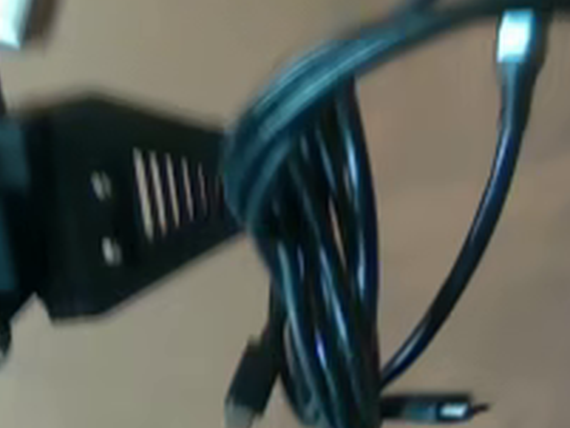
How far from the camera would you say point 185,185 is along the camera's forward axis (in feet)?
0.909

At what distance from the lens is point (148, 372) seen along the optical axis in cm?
97.6

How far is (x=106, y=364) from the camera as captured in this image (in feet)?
3.160

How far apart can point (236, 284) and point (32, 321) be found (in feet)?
0.733

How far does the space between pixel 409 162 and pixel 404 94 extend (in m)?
0.077

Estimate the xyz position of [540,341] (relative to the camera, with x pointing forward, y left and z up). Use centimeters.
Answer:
(55.3, -14.4, -7.3)

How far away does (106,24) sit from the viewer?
99.9 centimetres

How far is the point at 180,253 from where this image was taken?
0.907 ft

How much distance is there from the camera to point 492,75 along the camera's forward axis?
67.6 cm

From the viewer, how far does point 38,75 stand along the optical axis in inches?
38.55

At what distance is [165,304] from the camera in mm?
987

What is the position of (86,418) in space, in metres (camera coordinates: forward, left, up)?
(0.953, 0.210, -0.213)

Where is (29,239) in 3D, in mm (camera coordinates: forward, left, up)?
(260, 74, -7)

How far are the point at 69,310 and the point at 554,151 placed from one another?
38.6 centimetres

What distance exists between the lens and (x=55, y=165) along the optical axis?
0.258m
